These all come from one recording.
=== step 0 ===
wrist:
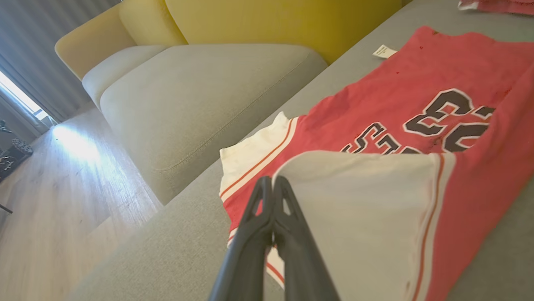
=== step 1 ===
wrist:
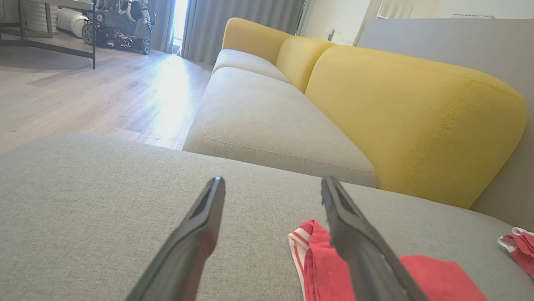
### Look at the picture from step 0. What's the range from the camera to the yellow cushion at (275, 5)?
~0.746 m

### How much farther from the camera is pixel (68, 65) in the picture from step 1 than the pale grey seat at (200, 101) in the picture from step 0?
1.163 m

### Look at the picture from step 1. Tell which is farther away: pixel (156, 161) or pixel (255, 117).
pixel (255, 117)

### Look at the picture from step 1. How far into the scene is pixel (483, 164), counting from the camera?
~0.666 m

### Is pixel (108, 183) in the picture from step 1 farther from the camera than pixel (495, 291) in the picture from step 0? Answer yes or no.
yes

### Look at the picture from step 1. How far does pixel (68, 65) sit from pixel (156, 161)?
~2.008 m

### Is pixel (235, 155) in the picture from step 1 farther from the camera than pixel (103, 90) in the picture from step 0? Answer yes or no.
no

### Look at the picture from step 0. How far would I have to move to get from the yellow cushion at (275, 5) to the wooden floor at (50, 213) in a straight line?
~1.572 m

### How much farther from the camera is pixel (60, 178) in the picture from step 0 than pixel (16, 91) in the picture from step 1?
0.414 m

